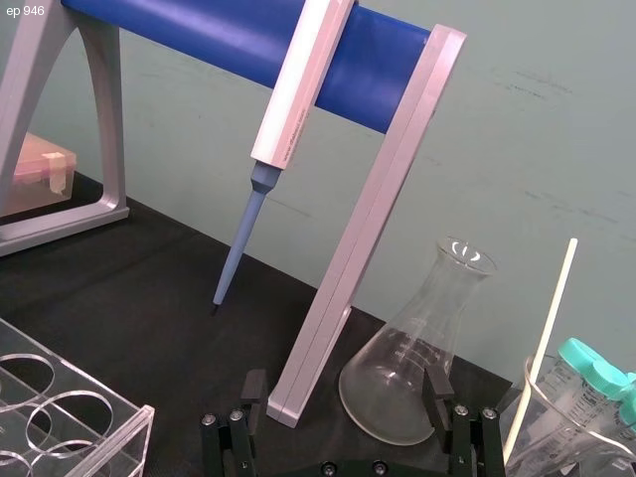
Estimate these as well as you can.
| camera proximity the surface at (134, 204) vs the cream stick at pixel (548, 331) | the cream stick at pixel (548, 331) |
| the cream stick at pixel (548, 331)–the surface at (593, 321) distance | 42.1 centimetres |
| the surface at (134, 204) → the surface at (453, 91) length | 47.2 centimetres |
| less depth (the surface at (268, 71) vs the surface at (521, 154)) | the surface at (268, 71) |
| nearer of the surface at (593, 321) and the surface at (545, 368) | the surface at (545, 368) |
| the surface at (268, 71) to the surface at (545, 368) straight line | 29.2 centimetres |
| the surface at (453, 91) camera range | 57.7 centimetres |
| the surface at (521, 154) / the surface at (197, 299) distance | 49.4 centimetres |
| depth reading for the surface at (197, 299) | 37.0 centimetres |
